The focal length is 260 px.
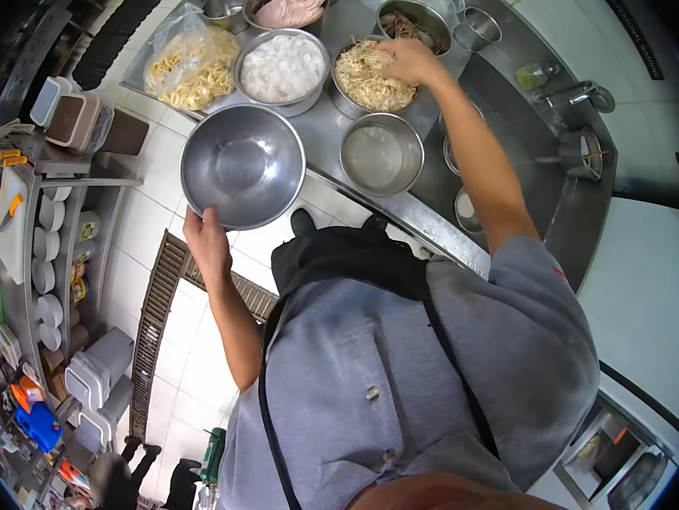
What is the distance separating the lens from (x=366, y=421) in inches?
6.32

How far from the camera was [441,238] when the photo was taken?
0.601m

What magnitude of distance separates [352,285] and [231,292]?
0.190 meters

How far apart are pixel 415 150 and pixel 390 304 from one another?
33.6cm

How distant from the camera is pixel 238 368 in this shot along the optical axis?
0.378 m

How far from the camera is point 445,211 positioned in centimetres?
75.9

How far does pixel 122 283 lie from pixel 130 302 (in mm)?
141

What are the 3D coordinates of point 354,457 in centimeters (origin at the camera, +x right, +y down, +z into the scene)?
(1.1, 14.4, 14.5)

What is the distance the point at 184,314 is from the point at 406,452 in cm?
161.5

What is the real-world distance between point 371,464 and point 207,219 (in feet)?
1.156

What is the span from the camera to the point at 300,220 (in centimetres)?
128.9

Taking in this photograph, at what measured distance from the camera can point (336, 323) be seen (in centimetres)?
26.0

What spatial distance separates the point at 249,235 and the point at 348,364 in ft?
4.035

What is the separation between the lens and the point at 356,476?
0.120 m

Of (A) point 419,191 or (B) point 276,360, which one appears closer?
(B) point 276,360

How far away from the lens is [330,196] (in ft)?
4.556

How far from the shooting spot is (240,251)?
4.336ft

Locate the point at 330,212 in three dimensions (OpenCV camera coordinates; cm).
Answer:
(-4.5, -21.9, 134.3)

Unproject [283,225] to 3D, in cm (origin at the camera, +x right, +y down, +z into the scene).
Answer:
(-28.5, -14.9, 130.3)
